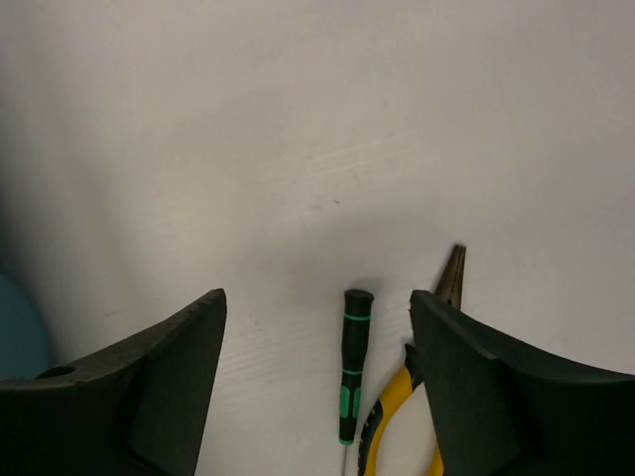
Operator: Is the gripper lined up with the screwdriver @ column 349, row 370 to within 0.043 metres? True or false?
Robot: false
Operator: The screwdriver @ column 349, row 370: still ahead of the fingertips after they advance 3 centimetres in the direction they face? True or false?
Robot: false
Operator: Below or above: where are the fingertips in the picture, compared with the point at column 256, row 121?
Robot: below
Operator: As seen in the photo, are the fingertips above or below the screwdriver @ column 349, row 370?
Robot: above
